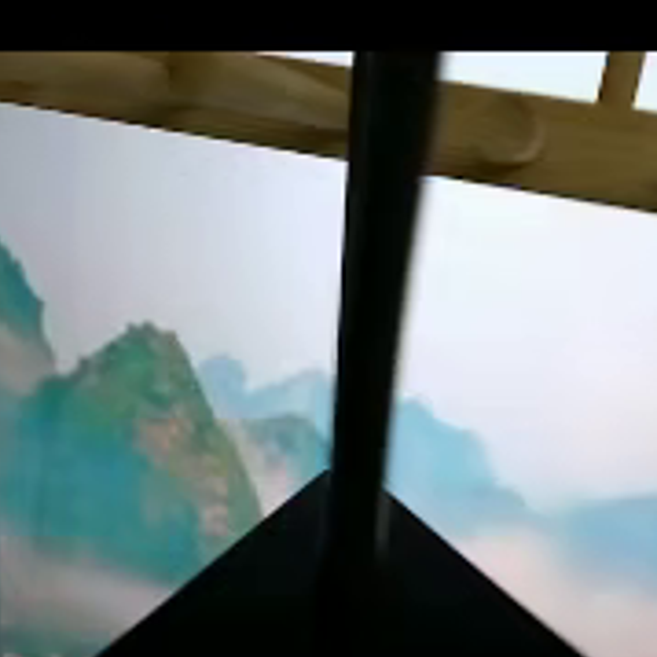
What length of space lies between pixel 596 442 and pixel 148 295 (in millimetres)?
129

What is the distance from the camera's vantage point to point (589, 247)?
0.218 m

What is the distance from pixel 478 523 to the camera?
240 mm

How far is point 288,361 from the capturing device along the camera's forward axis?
0.803 feet

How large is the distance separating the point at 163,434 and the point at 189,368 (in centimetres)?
2.2

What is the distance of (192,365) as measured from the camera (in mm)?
252

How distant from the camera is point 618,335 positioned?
0.221 metres

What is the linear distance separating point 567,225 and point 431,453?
0.230 ft

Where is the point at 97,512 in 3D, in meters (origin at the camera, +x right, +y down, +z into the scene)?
(-0.071, 0.057, 0.268)

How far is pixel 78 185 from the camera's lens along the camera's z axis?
0.252 meters

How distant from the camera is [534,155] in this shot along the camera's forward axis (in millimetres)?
203

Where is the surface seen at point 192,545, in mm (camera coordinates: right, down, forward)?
(-41, 65, 261)

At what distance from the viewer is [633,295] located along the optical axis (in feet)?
0.714

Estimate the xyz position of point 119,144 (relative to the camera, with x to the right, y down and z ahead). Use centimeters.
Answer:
(-5.8, -5.1, 24.7)

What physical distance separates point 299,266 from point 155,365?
5.3cm

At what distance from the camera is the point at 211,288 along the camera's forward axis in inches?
9.72

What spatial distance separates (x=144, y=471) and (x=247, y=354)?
0.165 feet
